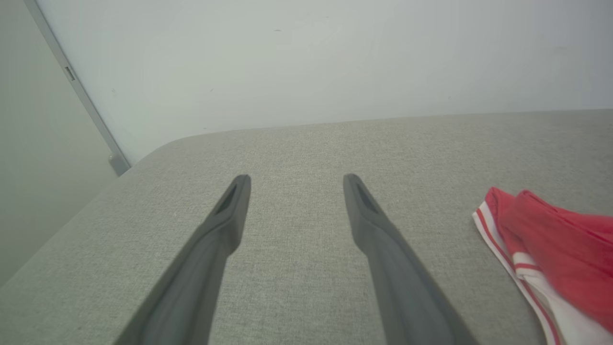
Measure how far the surface at column 321, row 47 and the surface at column 80, row 45 are from each other. Report lengths in cm.
66.2 centimeters
What depth does the camera see the surface at column 483, row 111 at in cm?
60.6 centimeters
The surface at column 321, row 47 and the surface at column 280, row 230: which one is nearer to the camera?
the surface at column 280, row 230
Length of the straight line joining the surface at column 526, row 59 and the surface at column 483, row 111 in cm?
14.4 centimeters
